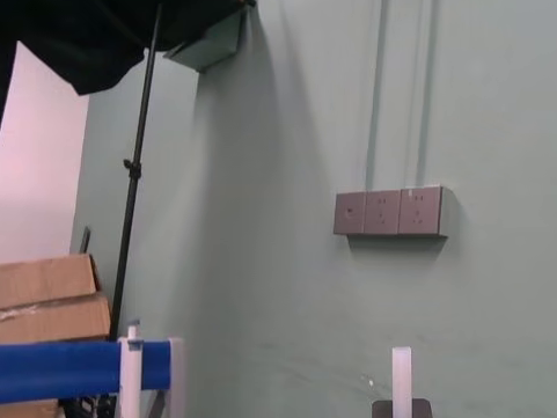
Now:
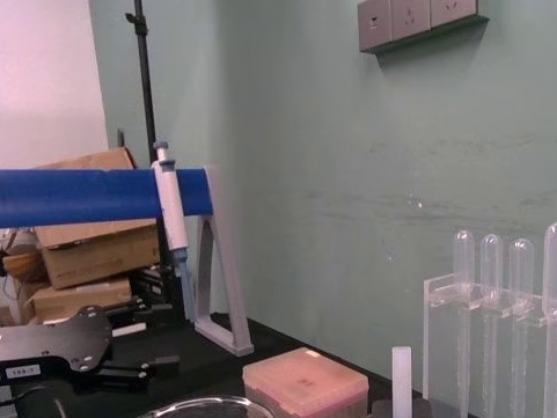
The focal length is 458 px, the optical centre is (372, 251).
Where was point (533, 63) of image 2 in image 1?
[482, 284]
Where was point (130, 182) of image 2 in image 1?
[94, 356]
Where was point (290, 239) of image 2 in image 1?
[240, 384]
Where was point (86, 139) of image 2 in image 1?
[48, 234]
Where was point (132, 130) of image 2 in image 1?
[99, 231]
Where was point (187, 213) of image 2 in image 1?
[143, 388]
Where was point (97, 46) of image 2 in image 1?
[85, 151]
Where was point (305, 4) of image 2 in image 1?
[290, 176]
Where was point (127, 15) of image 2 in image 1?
[125, 161]
